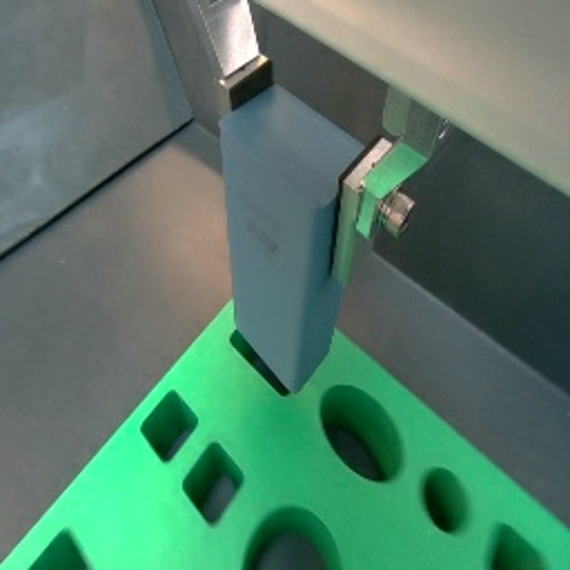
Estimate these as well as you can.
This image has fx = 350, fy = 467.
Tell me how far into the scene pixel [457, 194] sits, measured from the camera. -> 274 millimetres.
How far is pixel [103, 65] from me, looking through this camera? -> 399 millimetres.
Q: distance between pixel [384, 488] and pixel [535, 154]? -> 169 millimetres.
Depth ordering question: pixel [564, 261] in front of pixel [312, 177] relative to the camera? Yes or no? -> No.
